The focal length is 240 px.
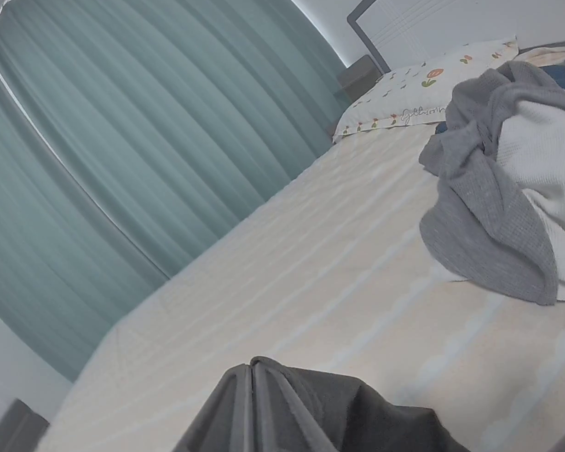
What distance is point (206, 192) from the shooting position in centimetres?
133.7

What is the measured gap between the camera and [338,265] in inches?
14.73

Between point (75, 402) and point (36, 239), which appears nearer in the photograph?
point (75, 402)

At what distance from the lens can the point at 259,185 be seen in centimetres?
140.4

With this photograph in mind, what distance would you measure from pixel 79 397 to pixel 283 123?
64.99 inches

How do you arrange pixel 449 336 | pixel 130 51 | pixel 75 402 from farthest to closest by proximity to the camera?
pixel 130 51
pixel 75 402
pixel 449 336

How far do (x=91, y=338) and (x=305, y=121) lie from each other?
2.205 metres

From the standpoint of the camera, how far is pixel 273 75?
1.292m

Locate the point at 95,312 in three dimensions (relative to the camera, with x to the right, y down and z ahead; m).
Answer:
(-1.334, 0.613, 1.324)

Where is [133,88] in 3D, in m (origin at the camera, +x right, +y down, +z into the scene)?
(-0.819, -0.812, 1.099)

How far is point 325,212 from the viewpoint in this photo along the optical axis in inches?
22.51

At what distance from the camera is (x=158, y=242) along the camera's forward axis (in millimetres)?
1327

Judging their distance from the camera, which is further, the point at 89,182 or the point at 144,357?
the point at 89,182

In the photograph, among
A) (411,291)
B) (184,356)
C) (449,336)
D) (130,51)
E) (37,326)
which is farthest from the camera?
(37,326)

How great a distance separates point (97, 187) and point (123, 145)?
1.005 ft

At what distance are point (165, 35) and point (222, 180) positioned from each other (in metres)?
0.946

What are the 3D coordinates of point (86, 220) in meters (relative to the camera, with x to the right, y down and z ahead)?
(-1.212, -0.053, 1.187)

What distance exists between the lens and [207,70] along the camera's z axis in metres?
1.188

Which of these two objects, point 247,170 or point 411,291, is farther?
point 247,170

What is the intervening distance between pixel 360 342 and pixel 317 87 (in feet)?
4.961

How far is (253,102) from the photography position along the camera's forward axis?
1.298 meters

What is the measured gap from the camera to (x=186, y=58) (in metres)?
1.138

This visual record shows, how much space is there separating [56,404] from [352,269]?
8.545 ft
